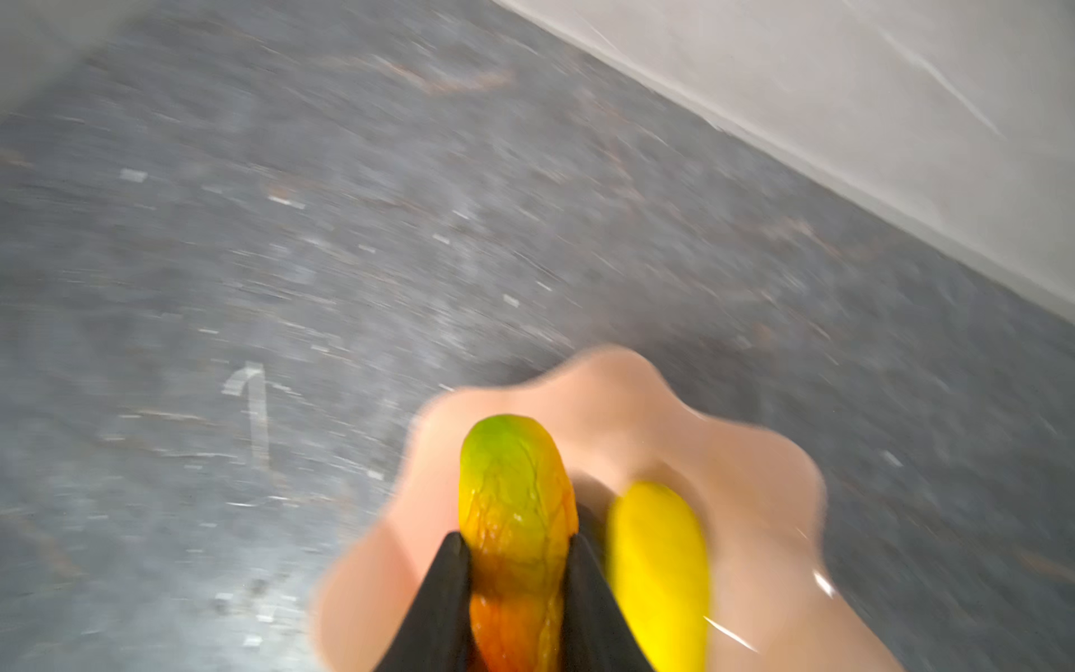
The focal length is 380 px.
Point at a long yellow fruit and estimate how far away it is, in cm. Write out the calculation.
Location: (517, 493)
Edge pixels: (467, 543), (569, 543)
Apparent size = 569 - 467 = 102 px
Real size ≈ 2.3 cm
Distance = focal length * real size / apparent size = 380 * 2.3 / 102 = 8.6 cm
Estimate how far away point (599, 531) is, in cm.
22.1
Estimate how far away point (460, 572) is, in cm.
7.8
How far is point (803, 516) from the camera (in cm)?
18.3
